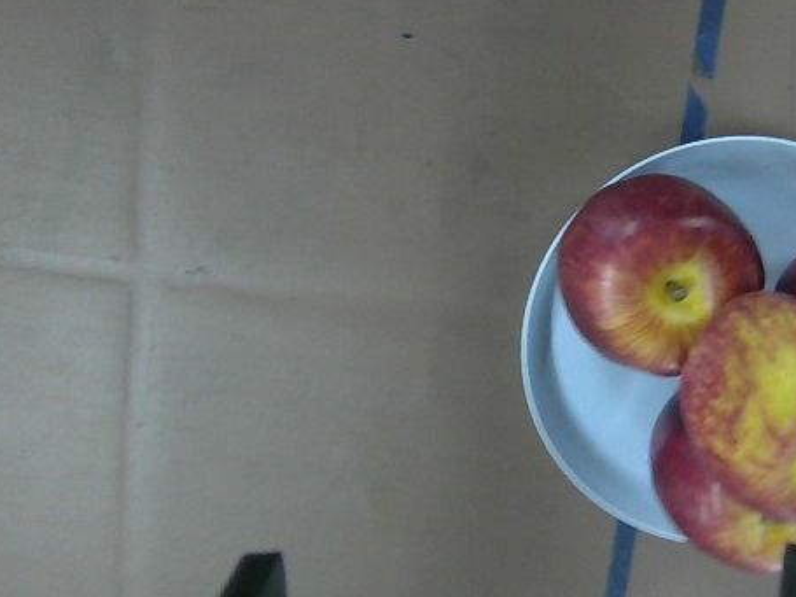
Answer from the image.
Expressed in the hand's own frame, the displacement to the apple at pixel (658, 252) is 0.054 m right, 0.053 m up and 0.135 m forward.
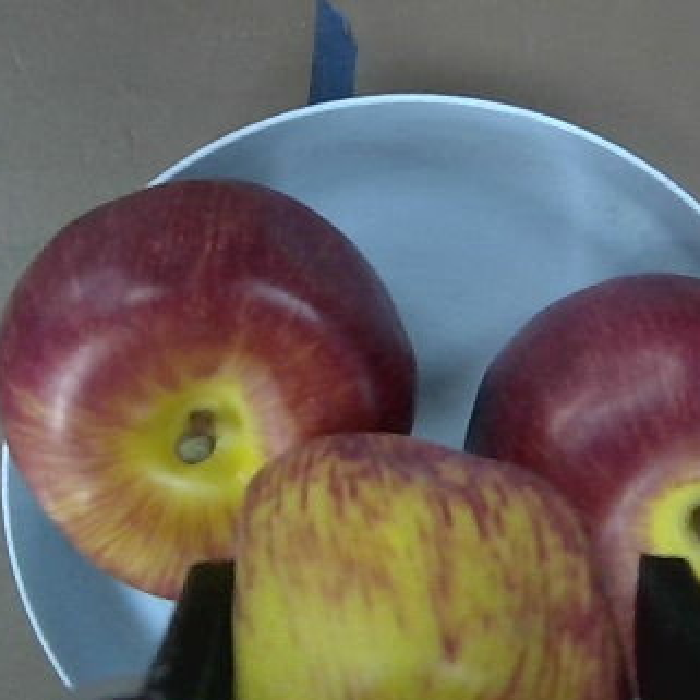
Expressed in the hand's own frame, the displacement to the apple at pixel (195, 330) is 0.040 m left, 0.043 m up and 0.010 m forward.
